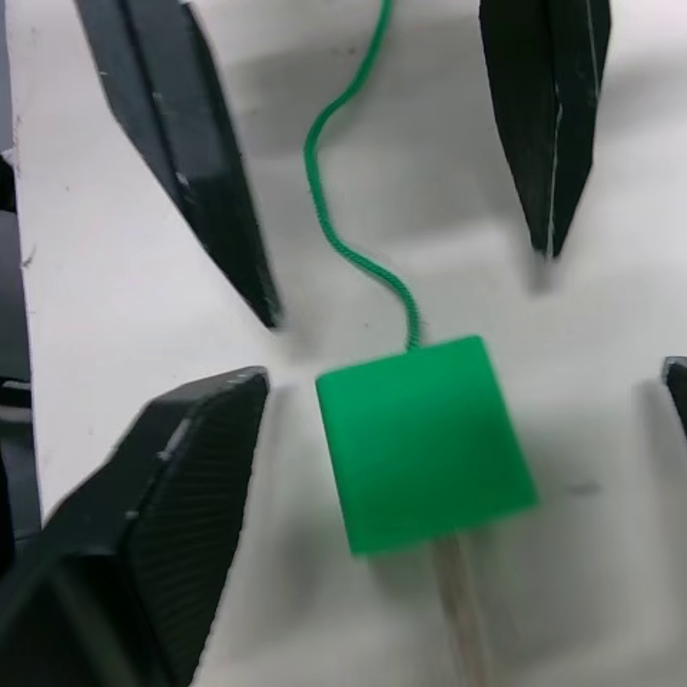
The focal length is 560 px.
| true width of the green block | 2.8 cm |
